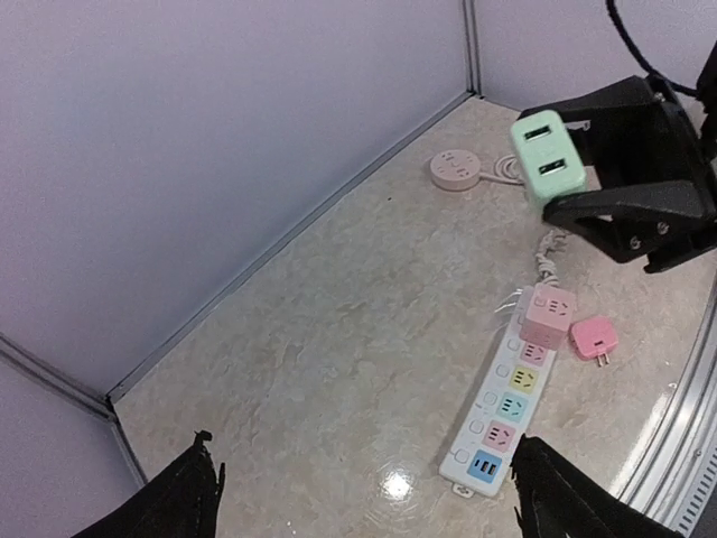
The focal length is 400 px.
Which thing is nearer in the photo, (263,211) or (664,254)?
(664,254)

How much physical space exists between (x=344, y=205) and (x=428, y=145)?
0.251 meters

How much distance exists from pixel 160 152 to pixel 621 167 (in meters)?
0.584

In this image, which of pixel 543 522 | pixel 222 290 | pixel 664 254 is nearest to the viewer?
pixel 543 522

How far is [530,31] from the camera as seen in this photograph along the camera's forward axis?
772 millimetres

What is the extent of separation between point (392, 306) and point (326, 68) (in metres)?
0.448

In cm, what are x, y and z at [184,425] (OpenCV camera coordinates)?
(-28.8, 25.5, 57.3)

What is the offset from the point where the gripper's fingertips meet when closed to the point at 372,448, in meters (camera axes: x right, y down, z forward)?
(0.016, 0.190, 0.403)

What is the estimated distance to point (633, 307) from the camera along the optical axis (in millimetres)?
520

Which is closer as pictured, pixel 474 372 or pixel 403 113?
pixel 474 372

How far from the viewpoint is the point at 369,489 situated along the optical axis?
0.463 m

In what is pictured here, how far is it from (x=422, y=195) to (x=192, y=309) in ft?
1.648

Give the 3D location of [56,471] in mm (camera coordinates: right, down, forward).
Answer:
(-418, 277, 382)

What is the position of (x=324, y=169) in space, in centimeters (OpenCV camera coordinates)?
(-7.3, -20.4, 79.2)

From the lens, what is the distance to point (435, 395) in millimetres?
524

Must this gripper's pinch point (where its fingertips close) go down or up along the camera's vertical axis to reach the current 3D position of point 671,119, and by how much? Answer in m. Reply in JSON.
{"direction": "up", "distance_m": 0.131}

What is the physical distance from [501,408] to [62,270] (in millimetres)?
664

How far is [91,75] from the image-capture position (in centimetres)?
40.3

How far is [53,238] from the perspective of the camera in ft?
1.518

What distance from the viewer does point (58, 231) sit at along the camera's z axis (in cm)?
46.5

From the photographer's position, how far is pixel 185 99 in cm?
52.2

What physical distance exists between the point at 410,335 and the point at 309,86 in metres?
0.470

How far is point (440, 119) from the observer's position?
0.918 meters

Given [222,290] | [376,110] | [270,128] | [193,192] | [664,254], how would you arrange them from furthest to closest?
[376,110] > [222,290] > [270,128] > [193,192] > [664,254]

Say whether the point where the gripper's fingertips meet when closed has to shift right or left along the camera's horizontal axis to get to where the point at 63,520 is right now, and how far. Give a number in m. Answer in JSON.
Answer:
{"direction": "left", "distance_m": 0.362}

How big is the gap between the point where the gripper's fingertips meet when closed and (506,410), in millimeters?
427

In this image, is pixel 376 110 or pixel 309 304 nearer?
pixel 309 304
